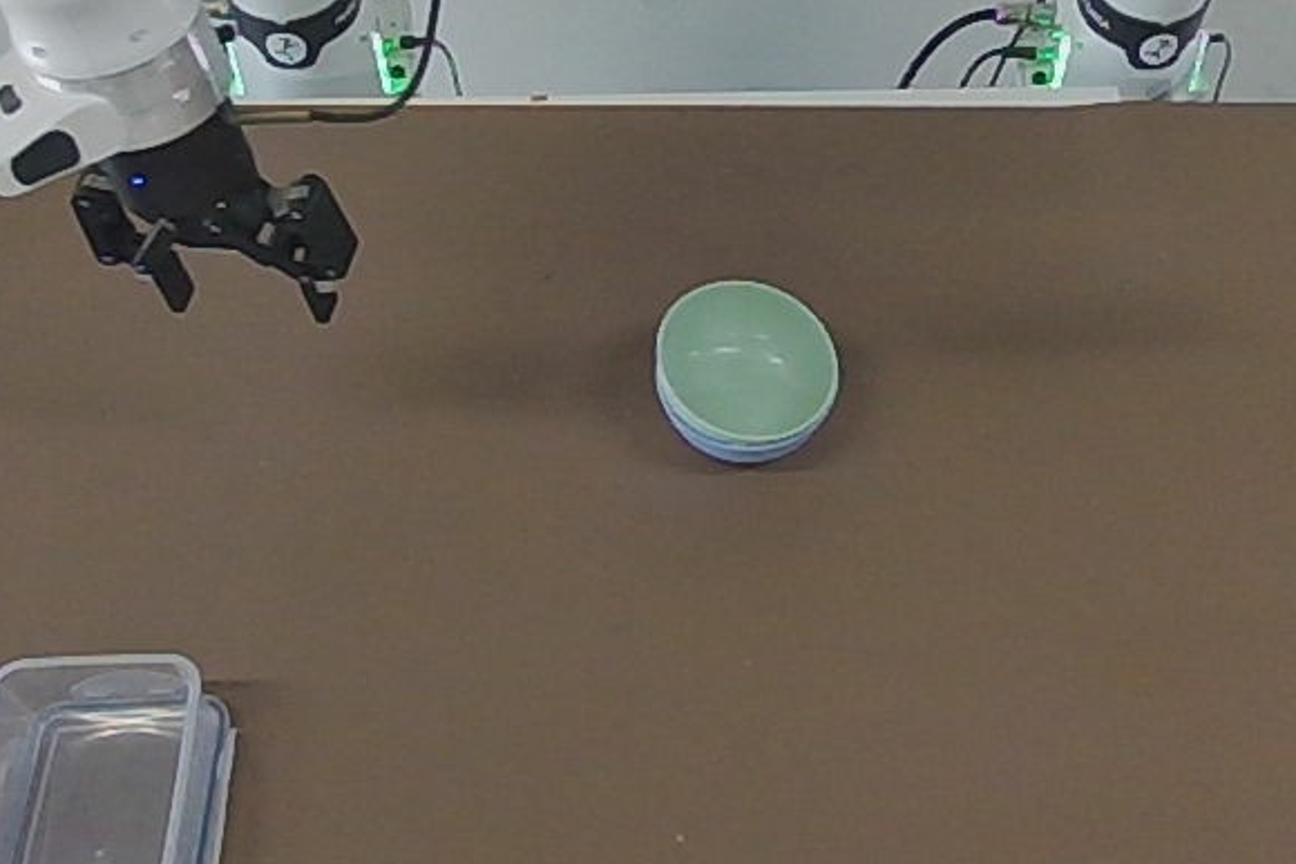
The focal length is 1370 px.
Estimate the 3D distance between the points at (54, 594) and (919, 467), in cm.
62.2
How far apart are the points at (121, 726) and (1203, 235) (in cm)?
91.5
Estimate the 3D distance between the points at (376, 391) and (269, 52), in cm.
42.3
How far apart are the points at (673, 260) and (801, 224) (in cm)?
11.6
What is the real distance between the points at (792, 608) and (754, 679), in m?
0.061
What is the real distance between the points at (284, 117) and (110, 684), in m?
0.633
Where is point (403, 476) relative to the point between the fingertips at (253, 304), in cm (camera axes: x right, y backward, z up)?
4.7, -18.8, -11.9
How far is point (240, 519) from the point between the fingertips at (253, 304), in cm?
23.1
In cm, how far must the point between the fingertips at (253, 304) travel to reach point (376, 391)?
23.6
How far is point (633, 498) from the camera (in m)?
1.010
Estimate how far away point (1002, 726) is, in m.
0.913
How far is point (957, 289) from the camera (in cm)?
113.4
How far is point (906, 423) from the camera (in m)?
1.053
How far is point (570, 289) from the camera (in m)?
1.122
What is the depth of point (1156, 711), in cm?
92.4
